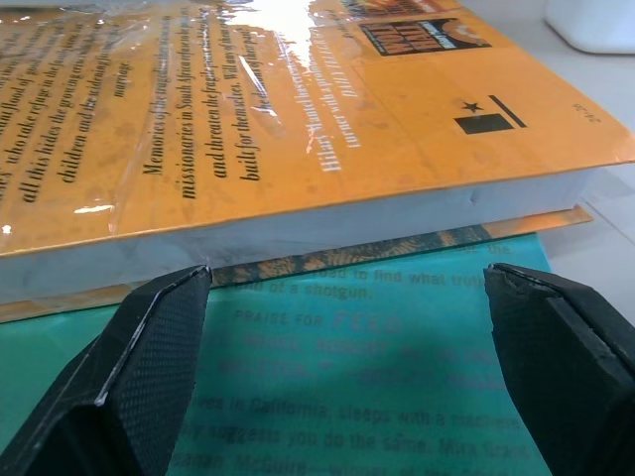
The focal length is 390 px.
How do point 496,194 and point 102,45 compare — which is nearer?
point 496,194

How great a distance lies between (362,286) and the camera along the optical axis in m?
0.119

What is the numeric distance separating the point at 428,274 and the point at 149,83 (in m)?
0.116

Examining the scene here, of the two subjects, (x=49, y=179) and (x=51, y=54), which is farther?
(x=51, y=54)

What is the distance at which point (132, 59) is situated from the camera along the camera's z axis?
151 mm

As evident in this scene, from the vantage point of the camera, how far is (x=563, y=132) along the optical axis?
0.408 ft

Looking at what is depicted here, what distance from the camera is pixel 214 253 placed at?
4.14 inches

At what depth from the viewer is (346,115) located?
12.8 centimetres

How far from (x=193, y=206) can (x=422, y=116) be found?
0.259 feet

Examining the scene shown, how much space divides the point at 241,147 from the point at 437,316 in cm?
7.5

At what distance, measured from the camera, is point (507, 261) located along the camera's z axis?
12.7cm

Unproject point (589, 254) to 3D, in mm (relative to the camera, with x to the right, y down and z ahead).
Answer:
(106, 6, 148)

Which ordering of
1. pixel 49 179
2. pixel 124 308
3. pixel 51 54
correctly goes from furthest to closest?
pixel 51 54 > pixel 49 179 > pixel 124 308

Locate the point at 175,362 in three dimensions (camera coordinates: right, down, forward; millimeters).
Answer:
(-27, 25, 76)

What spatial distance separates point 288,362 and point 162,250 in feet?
0.143

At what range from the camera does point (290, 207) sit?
100mm

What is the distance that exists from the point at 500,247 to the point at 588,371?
72mm

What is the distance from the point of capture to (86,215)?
9.5 centimetres

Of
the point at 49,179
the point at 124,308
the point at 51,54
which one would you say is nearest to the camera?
the point at 124,308

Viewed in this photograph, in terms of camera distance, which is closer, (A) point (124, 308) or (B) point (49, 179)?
(A) point (124, 308)

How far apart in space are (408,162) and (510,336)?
5.4cm

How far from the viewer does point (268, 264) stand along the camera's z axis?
0.117 m

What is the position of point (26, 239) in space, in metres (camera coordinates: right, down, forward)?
(-0.068, 0.000, 0.093)
